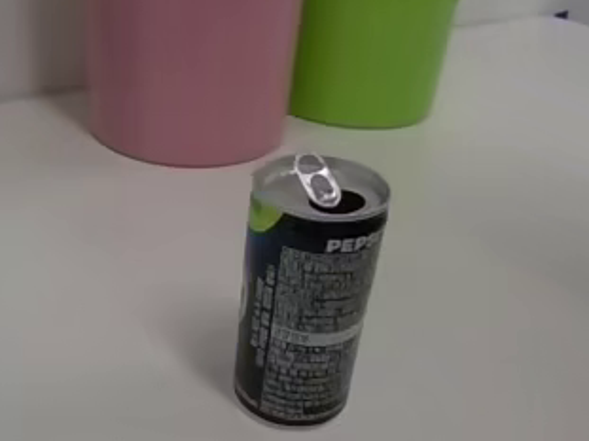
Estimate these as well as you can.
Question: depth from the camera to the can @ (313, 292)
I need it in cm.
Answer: Approx. 27.9 centimeters.

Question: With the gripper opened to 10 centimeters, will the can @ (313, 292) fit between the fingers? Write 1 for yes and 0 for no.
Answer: 1

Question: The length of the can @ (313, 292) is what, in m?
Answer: Approx. 0.113 meters.

